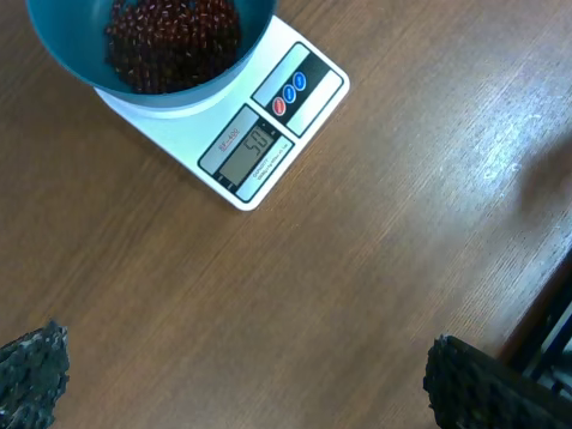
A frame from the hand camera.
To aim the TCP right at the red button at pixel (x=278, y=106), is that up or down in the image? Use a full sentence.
Aiming the end effector at the red button at pixel (x=278, y=106) requires, in the camera image, a move up.
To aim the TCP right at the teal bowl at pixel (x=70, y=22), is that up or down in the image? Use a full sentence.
Aiming the end effector at the teal bowl at pixel (x=70, y=22) requires, in the camera image, a move up.
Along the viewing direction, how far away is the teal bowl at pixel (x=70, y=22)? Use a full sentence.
Seen from the camera, the teal bowl at pixel (x=70, y=22) lies at a depth of 28.5 centimetres.
